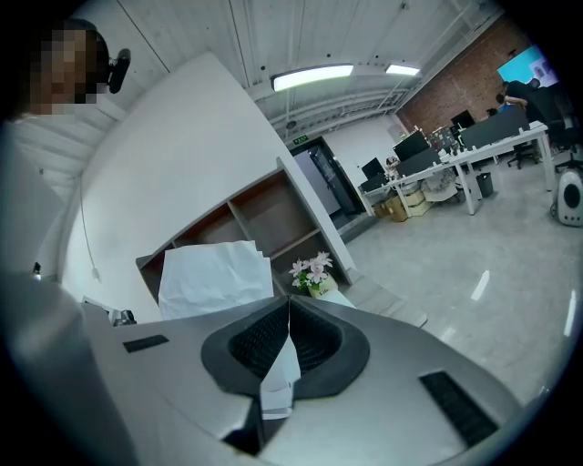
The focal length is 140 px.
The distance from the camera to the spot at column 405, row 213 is 88.0 in.
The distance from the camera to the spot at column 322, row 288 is 21.0 in.
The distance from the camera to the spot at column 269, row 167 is 24.5 in.
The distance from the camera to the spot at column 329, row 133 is 127.4 in.
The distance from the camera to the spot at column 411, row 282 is 43.2 in.
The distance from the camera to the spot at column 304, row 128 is 115.6 in.
